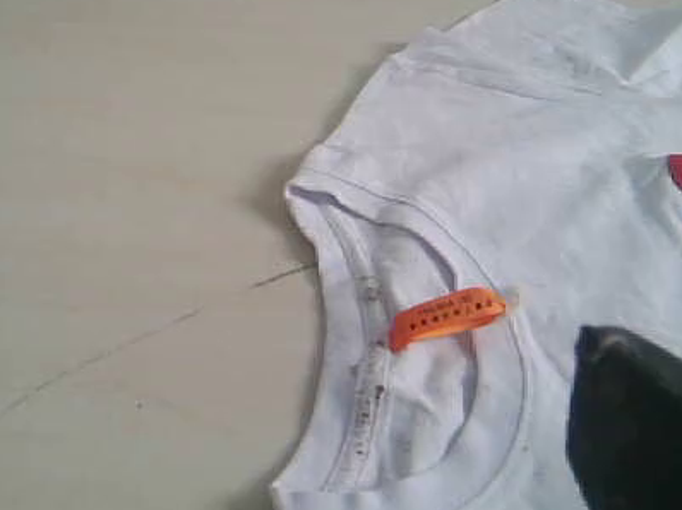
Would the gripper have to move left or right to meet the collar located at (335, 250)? right
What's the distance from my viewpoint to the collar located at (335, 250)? 0.398 m
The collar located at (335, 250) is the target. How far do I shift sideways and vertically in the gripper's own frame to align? 0.049 m to the right, 0.104 m down
